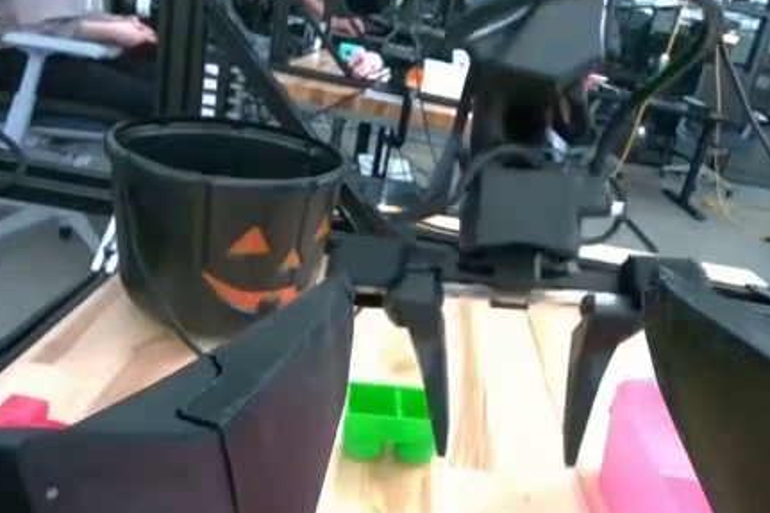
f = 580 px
Q1. A gripper heading camera-left to come level with the green brick at 390,420 halts here. Which error is this, stopped short or overshot?
A1. Stopped short

Q2. To push the black round bowl at 224,222 off the farther of the photo's left and right edges, which side of it do I poke, right or left?
A2. Left

